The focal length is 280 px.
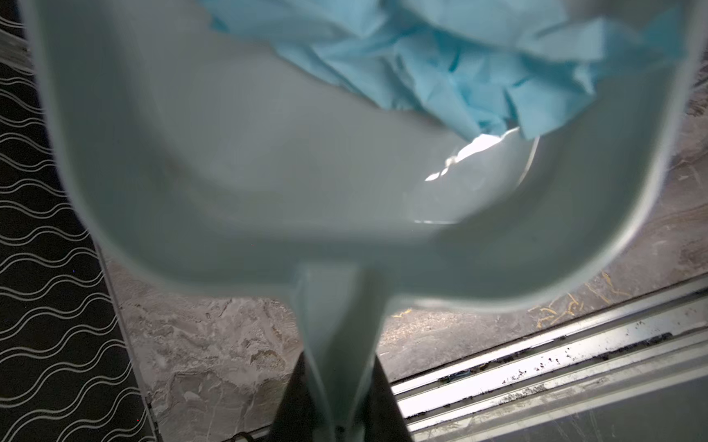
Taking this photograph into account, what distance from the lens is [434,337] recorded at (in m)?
0.360

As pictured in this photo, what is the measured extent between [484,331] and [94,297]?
0.627 meters

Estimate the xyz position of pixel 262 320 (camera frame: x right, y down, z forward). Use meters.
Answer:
(-0.134, 0.134, 0.396)

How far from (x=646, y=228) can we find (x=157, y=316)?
0.656 m

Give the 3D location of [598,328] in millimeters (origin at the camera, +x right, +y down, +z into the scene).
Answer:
(278, 115, 331)

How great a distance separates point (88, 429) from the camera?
0.399m

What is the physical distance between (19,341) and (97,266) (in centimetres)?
14.6

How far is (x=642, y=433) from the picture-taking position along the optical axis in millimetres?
323

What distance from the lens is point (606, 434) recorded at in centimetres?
32.9

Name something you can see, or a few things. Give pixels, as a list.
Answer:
- pale blue plastic dustpan [211,151]

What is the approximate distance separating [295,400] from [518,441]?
0.395m

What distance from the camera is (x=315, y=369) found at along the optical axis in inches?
2.64

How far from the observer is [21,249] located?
39.6 cm

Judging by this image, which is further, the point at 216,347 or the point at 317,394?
the point at 216,347

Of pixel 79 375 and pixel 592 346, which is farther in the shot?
pixel 79 375

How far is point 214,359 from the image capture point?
41.0 centimetres

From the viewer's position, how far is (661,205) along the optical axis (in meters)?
0.318

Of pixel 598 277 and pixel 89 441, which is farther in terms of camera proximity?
pixel 89 441
